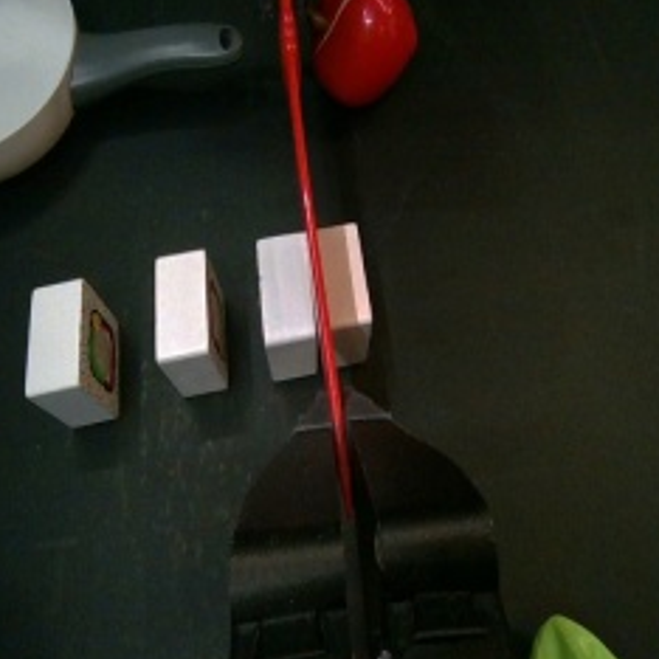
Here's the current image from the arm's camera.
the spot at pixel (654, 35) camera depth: 279 mm.
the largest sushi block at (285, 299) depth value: 181 mm.
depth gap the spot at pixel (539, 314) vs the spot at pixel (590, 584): 39 mm.
